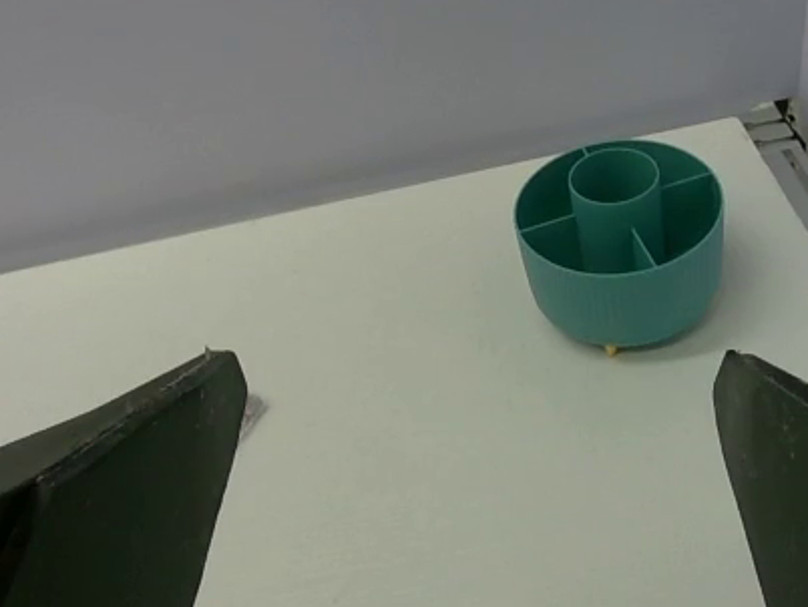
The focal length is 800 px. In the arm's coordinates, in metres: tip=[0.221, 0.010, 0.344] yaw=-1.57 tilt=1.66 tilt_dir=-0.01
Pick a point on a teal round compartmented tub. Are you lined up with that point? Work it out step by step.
Teal round compartmented tub: at (620, 244)
Where the gripper would land if lowered straight down: below the image
Error right in the image ≈ 0.044 m
Error up in the image ≈ 0.310 m
Image right, in the arm's axes = (cos(yaw), sin(yaw)) = (cos(-1.57), sin(-1.57)) = (0.001, -1.000)
Image up, in the arm's axes = (-sin(yaw), cos(yaw)) = (1.000, 0.001)
Move = error right * image right + error up * image up = 0.044 * (0.001, -1.000) + 0.310 * (1.000, 0.001) = (0.310, -0.044) m
Target = tip + move = (0.221, 0.010) + (0.310, -0.044) = (0.531, -0.034) m
Distance to move = sqrt(0.310^2 + (-0.044)^2) = 0.313 m
Lined up (within 0.02 m)? 0.313 >= 0.02, so no
